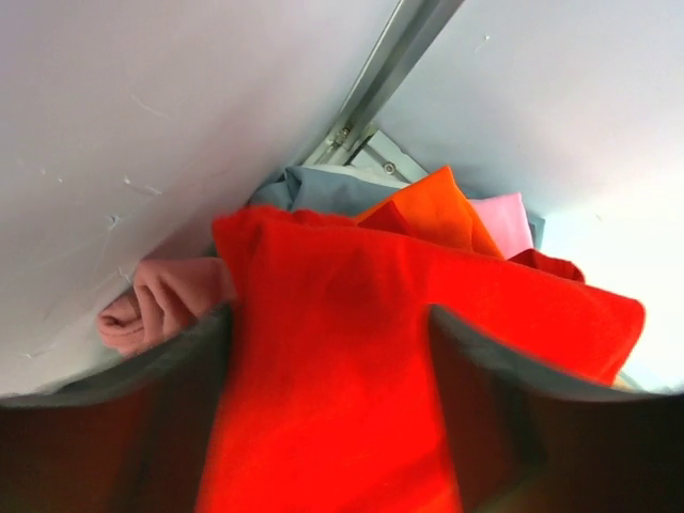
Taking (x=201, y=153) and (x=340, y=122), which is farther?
(x=340, y=122)

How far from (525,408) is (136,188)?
0.11m

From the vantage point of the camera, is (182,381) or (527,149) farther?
(527,149)

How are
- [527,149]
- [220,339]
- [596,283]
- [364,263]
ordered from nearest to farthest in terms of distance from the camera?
[220,339], [364,263], [527,149], [596,283]

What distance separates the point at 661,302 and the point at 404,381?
34.6 centimetres

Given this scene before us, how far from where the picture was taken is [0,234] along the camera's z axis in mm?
81

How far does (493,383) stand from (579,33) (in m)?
0.23

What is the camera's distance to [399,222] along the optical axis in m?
0.25

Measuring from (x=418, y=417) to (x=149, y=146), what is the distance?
12.5 centimetres

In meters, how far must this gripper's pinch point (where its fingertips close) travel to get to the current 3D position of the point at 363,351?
0.02

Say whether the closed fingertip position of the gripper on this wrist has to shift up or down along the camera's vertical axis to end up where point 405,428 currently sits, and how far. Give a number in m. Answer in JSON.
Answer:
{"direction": "down", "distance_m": 0.043}

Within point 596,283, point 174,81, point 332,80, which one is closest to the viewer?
point 174,81

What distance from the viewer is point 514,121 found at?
314 millimetres

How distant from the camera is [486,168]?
37.8 centimetres

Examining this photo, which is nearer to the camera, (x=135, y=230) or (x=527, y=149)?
(x=135, y=230)

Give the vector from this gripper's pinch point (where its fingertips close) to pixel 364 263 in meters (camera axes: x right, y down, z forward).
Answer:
(0.012, -0.016, 0.011)

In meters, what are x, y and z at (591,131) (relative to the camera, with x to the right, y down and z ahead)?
(0.167, -0.085, 0.279)

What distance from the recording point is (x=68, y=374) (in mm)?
194

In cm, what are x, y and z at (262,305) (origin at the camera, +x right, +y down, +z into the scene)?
(-2.8, 1.6, 14.5)

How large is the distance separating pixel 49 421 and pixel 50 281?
7.5cm

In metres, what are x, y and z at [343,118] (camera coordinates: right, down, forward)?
(0.001, -0.136, 0.405)

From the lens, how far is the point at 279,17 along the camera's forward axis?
123mm

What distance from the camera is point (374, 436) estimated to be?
0.15m

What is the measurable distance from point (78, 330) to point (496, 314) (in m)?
0.17

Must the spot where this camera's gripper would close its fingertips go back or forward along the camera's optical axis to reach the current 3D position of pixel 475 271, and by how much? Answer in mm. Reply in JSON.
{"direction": "forward", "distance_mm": 37}

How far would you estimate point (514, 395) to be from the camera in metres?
0.08

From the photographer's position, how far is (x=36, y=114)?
66 millimetres
